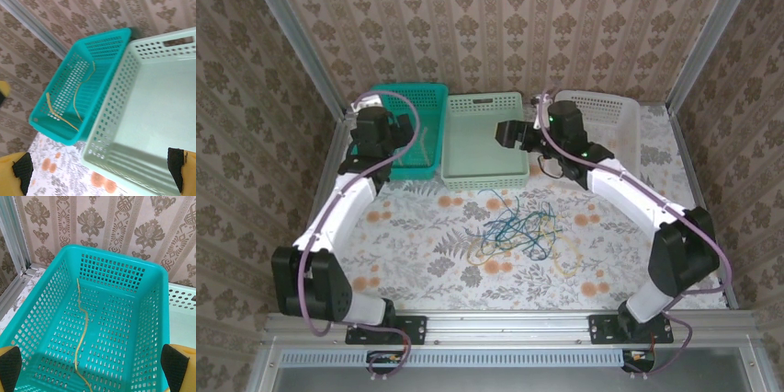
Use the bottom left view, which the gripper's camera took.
The arm's lateral step to align the jaws with the teal basket near (114, 255) is 6.3 centimetres to the right.
Projected onto the approach axis, the distance from the fingertips to the teal basket near (114, 255) comes to 33.0 centimetres.
